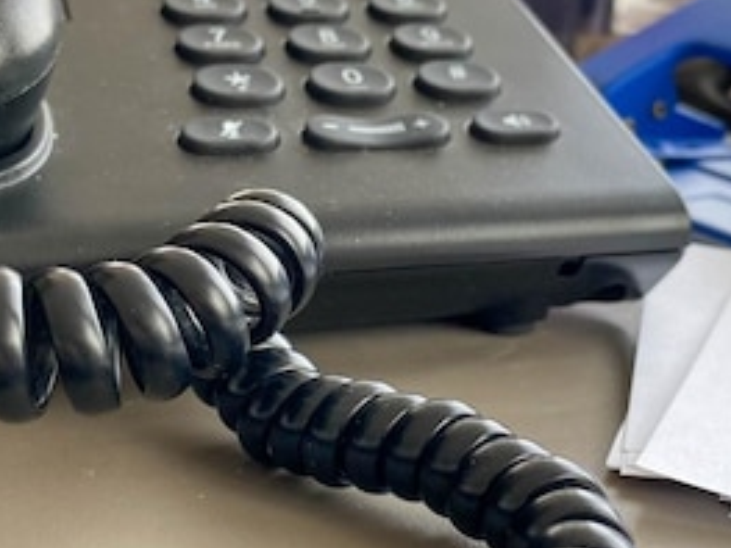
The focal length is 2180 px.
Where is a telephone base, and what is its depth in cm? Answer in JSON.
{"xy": [126, 129], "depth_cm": 42.0}
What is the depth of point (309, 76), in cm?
44.2
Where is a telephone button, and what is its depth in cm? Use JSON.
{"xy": [376, 132], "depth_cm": 42.8}
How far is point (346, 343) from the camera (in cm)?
42.8
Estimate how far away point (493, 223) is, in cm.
41.8
